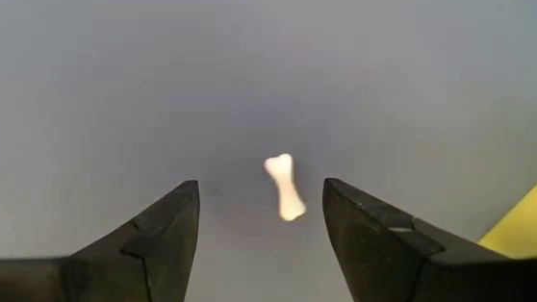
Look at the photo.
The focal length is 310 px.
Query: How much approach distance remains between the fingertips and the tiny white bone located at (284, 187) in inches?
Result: 0.4
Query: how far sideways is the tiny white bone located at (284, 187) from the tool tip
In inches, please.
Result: right 0.4
